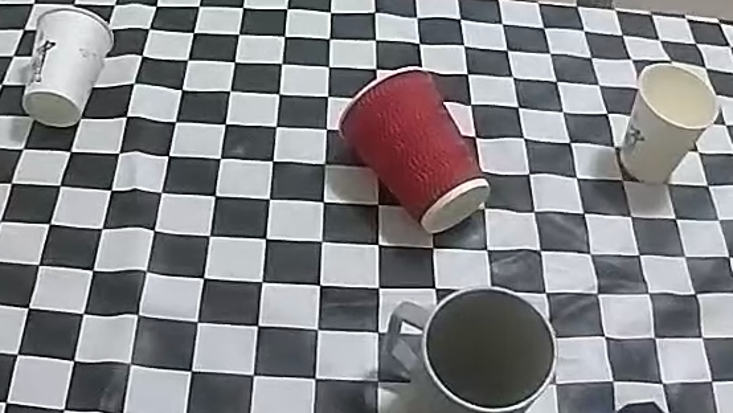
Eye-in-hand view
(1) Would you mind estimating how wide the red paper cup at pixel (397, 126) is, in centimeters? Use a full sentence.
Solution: A gripper closing on the red paper cup at pixel (397, 126) needs an opening of about 7.1 centimeters.
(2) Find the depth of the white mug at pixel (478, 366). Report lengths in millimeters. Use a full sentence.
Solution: The depth of the white mug at pixel (478, 366) is 516 millimeters.
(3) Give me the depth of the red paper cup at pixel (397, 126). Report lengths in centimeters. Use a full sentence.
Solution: The camera is separated from the red paper cup at pixel (397, 126) by 61.3 centimeters.
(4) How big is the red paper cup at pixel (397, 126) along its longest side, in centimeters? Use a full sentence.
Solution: In the real world, the longest dimension of the red paper cup at pixel (397, 126) is about 12.7 centimeters.
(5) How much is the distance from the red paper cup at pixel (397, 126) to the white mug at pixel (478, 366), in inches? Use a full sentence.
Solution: The actual distance between the red paper cup at pixel (397, 126) and the white mug at pixel (478, 366) is close to 7.6 inches.
